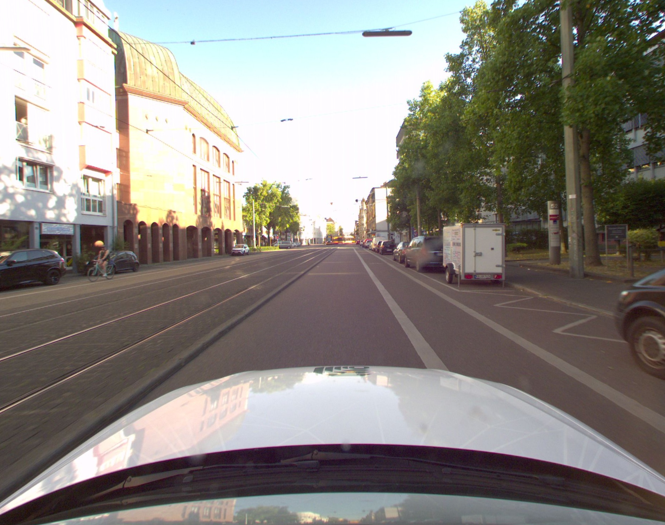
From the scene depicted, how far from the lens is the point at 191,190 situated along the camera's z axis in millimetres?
36817

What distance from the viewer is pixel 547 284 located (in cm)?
1031

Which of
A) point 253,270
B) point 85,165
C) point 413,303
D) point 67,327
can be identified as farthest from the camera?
point 85,165

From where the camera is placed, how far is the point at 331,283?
1245 centimetres

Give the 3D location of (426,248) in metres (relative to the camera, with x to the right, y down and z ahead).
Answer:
(4.34, -0.63, 15.71)

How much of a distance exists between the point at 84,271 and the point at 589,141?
26195 millimetres

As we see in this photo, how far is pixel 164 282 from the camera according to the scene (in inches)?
553

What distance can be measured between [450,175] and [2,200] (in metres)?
28.0

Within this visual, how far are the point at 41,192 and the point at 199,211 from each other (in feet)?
65.7

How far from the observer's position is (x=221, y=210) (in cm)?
4558

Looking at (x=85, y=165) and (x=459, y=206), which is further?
(x=459, y=206)

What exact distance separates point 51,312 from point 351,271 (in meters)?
11.9

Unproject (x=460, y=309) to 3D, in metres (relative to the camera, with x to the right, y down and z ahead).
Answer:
(2.80, 0.99, 7.51)

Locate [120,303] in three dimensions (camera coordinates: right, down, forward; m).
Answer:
(-5.60, 1.04, 9.24)

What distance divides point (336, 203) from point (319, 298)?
28.8 meters

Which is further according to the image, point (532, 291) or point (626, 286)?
point (532, 291)

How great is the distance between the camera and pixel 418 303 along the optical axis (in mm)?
8219

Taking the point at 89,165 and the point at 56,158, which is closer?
the point at 56,158

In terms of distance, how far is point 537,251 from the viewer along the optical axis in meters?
24.0

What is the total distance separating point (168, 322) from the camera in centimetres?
662

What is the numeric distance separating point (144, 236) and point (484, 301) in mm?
28217

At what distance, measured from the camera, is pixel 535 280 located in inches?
446

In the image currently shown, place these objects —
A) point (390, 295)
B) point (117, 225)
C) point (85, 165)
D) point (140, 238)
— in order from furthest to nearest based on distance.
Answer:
point (140, 238) → point (117, 225) → point (85, 165) → point (390, 295)
